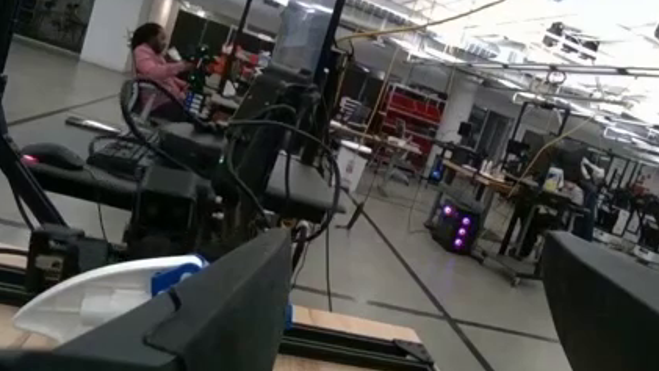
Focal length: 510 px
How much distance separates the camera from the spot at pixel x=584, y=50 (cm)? 524.2cm.
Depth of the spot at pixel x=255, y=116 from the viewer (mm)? 662mm.
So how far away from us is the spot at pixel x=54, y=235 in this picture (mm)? 420mm.
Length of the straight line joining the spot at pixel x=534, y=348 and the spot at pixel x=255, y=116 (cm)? 351.6cm.
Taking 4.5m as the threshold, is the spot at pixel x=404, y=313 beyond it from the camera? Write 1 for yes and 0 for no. 0
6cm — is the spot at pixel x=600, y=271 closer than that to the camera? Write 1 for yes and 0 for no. 0
